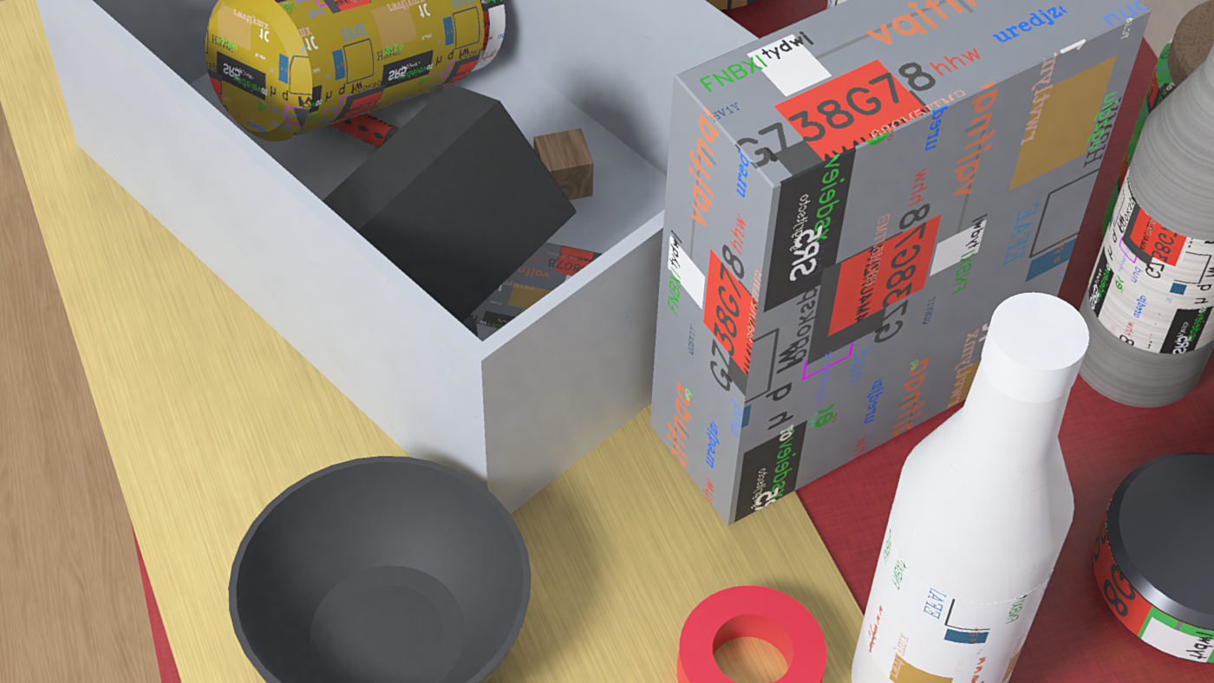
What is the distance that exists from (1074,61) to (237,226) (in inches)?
14.19

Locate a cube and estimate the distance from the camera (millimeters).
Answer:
(567, 161), 914 millimeters

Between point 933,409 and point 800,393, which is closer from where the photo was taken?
point 800,393

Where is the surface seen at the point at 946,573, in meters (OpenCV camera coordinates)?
(0.116, 0.079, 0.666)

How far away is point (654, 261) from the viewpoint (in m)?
0.78

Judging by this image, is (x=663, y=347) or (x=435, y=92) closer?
(x=663, y=347)

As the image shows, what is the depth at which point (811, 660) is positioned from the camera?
30.21 inches

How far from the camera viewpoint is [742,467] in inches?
31.21

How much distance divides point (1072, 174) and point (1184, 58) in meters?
0.09

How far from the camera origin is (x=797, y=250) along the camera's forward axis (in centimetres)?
69.2

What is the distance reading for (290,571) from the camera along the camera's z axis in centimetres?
78.8

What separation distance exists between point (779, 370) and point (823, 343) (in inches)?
0.80

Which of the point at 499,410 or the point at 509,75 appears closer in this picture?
the point at 499,410

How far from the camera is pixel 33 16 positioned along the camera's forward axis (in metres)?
1.00

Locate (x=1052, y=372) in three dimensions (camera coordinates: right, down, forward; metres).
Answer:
(0.135, 0.009, 0.592)

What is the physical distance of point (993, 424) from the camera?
620 mm

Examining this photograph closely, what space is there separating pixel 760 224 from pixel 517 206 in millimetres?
176

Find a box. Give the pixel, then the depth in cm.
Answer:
(454, 199), 80.7 cm

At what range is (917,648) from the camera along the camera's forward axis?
0.71 meters
